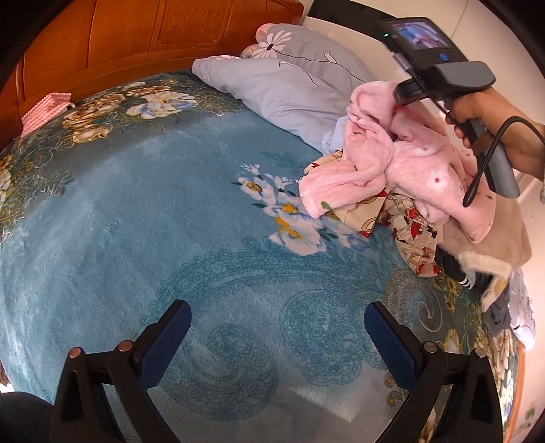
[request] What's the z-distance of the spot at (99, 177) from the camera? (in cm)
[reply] Approx. 23.7 centimeters.
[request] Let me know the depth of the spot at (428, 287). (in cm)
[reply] Approx. 30.4 centimeters.
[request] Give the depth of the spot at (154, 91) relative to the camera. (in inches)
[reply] Approx. 18.0 inches.
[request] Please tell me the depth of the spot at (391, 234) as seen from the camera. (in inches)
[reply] Approx. 14.2 inches.
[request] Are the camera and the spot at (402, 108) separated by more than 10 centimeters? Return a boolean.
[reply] True
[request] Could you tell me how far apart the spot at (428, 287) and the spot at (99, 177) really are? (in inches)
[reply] Approx. 23.5 inches.
